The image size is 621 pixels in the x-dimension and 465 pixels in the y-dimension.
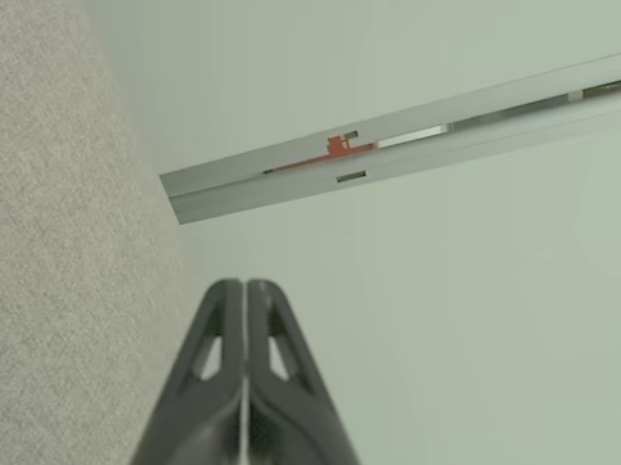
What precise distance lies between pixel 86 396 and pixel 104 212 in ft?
0.35

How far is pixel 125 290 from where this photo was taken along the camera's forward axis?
0.33 m

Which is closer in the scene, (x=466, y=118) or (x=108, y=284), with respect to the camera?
(x=108, y=284)

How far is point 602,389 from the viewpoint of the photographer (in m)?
0.96

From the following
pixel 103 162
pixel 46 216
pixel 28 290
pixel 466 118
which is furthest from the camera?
pixel 466 118

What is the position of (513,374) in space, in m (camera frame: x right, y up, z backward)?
(0.292, -0.207, -0.945)

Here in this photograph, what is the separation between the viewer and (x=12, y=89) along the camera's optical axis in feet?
0.88

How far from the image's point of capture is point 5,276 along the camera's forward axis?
0.23 metres

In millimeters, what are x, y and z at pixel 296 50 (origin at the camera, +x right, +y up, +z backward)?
(-17, 202, -710)

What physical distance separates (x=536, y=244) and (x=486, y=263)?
0.211 ft

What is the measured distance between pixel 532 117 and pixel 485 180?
0.289ft

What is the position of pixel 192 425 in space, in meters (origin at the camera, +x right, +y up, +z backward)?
(-0.014, -0.022, -0.071)

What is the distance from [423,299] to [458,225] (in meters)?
0.12

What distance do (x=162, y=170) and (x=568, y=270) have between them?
0.54 meters

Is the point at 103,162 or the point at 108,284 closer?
the point at 108,284

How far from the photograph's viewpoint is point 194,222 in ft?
2.67

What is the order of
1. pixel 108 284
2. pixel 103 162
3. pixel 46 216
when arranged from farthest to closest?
pixel 103 162, pixel 108 284, pixel 46 216

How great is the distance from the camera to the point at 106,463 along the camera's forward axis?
26.9 centimetres

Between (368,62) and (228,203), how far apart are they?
0.24 metres

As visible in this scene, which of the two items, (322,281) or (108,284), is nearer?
(108,284)

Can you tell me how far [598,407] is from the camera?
978mm

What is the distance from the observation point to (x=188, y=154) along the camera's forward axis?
2.518 feet

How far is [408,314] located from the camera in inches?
35.00
